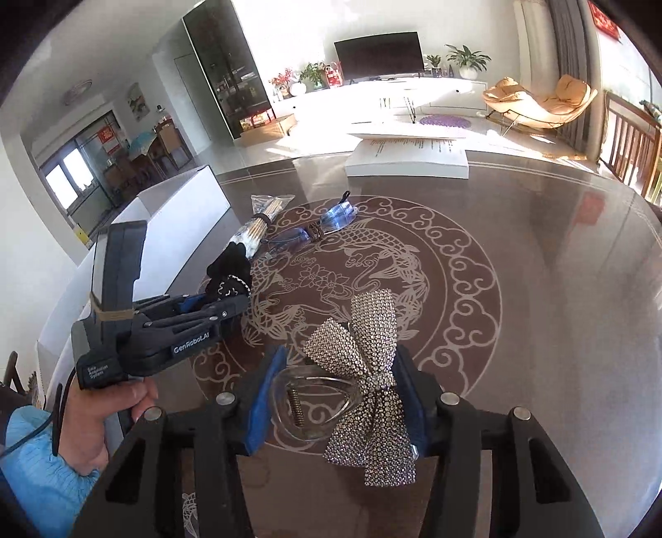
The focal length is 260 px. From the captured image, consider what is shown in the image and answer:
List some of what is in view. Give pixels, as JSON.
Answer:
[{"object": "rhinestone bow clip", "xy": [364, 373]}]

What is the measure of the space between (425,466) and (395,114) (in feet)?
9.696

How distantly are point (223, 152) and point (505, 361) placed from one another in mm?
4173

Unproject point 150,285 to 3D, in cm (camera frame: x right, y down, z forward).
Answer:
(-27.8, 0.2, 31.3)

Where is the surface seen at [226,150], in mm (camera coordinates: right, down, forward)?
(-1693, -2096, 3325)

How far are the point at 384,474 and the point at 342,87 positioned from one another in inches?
123.11

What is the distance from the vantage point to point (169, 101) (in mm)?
2881

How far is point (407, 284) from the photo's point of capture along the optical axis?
268 millimetres

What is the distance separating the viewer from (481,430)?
0.060m

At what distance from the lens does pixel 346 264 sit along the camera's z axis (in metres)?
0.309

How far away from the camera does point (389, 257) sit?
299mm

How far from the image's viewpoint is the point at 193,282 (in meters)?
0.354

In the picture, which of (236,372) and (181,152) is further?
(181,152)

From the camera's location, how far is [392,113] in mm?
2272

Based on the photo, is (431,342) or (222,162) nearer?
(431,342)

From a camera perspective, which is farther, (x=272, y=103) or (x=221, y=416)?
(x=272, y=103)

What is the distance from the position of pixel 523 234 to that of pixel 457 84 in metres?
2.706

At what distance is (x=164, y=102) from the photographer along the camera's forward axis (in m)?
2.887
